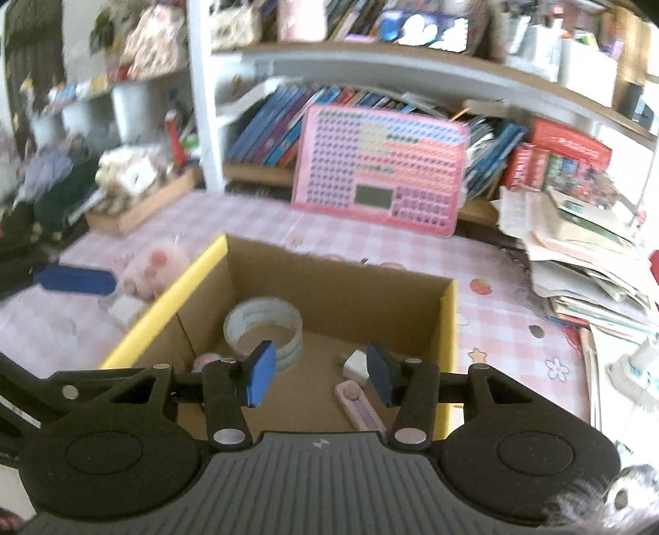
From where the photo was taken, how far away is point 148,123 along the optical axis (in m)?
0.832

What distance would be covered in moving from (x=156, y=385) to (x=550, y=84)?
0.597m

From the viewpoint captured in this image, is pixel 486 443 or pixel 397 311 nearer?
pixel 486 443

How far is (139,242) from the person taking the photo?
51.6 centimetres

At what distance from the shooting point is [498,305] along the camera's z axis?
39.8 cm

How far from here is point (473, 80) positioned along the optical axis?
0.530 m

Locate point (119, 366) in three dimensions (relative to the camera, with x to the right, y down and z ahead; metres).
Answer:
(-0.153, 0.070, 0.192)

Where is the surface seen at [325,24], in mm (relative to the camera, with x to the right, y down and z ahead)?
(13, -453, 422)

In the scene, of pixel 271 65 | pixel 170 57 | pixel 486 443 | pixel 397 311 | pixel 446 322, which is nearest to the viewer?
pixel 486 443

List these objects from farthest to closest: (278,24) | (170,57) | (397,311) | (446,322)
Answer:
(170,57) → (278,24) → (397,311) → (446,322)

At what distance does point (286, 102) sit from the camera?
0.585 m

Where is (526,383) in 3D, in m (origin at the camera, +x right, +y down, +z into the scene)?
(0.250, 0.131, 0.291)

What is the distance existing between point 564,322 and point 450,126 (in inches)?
15.27

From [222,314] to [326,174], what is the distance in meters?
0.349

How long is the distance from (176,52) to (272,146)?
0.333 meters

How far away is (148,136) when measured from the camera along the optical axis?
27.10 inches

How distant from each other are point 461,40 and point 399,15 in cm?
11.7

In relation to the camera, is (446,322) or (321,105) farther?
(321,105)

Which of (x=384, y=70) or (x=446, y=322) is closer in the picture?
(x=446, y=322)

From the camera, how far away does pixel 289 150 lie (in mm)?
648

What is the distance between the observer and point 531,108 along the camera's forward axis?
0.521 meters

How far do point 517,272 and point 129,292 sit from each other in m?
0.615

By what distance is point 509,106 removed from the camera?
0.501 m
